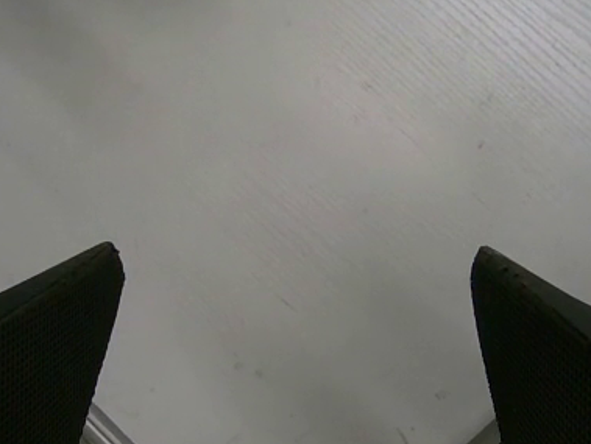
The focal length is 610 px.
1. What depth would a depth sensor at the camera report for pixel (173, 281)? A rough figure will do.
43 centimeters
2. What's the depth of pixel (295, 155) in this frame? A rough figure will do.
39 centimeters
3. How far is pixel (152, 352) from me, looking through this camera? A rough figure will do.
44 centimeters
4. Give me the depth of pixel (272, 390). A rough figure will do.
42 centimeters
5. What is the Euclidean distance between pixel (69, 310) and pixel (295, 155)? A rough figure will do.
28 centimeters
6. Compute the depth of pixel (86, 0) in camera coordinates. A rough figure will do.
42 centimeters
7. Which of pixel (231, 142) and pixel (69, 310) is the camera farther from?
pixel (231, 142)
